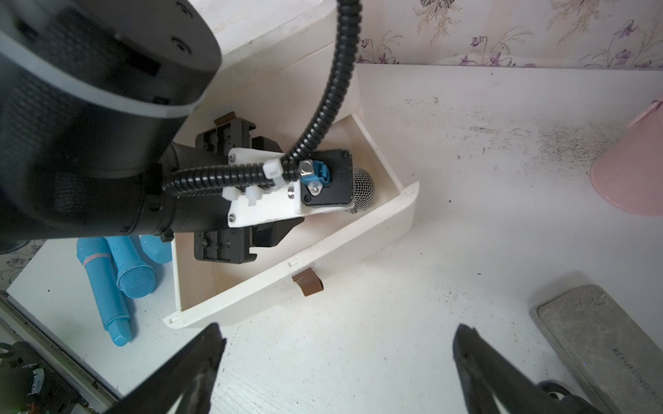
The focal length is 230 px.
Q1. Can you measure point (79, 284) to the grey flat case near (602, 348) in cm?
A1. about 79 centimetres

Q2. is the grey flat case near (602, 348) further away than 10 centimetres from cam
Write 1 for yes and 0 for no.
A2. 1

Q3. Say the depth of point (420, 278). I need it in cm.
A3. about 32 centimetres

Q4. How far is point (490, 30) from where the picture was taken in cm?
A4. about 44 centimetres

